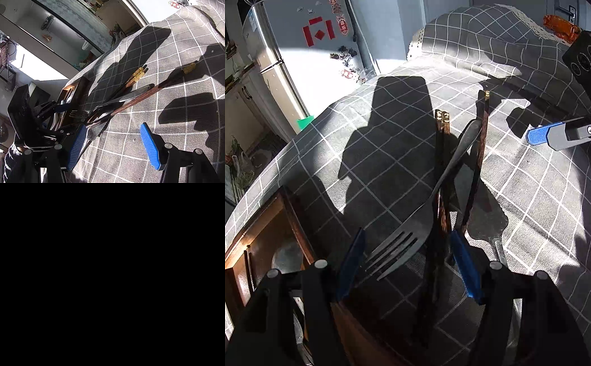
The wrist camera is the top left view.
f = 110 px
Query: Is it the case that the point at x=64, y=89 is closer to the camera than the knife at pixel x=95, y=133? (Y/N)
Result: N
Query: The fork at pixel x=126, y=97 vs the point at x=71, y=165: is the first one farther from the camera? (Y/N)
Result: Y
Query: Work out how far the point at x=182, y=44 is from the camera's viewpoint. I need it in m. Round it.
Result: about 0.15 metres
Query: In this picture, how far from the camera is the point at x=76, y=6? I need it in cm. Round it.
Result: about 134 centimetres
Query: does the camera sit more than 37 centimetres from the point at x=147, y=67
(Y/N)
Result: N
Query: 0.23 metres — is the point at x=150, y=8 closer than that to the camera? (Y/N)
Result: N
